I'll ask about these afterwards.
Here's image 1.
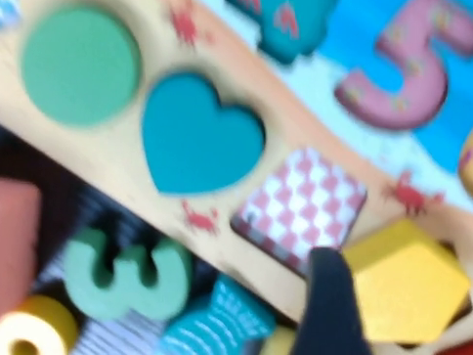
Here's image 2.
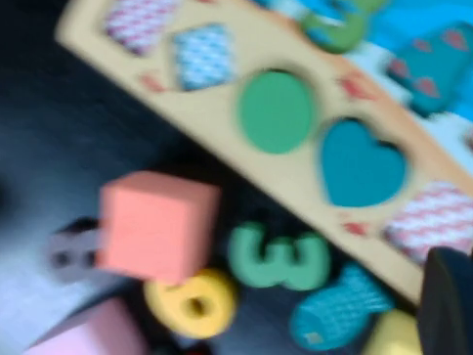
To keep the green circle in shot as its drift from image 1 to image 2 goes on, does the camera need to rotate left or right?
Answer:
Right.
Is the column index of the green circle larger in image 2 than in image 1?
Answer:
Yes.
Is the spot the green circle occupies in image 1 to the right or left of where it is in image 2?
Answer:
Left.
